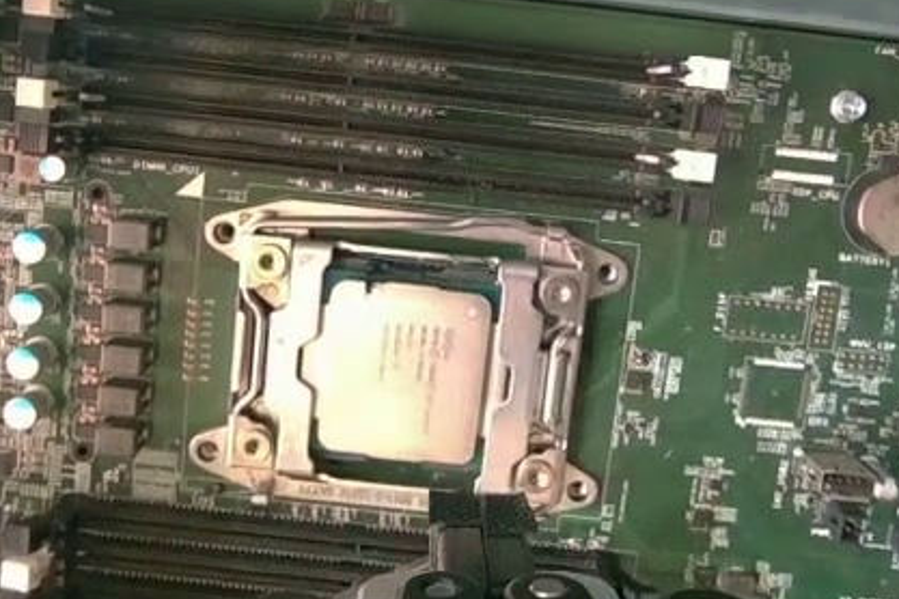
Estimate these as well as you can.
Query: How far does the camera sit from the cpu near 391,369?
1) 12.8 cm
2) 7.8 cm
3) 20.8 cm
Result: 3
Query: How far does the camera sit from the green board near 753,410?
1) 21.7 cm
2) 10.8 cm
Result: 1
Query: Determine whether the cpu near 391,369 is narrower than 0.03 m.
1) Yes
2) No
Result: 2
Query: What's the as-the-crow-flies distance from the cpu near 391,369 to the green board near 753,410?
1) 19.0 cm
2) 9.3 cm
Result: 2
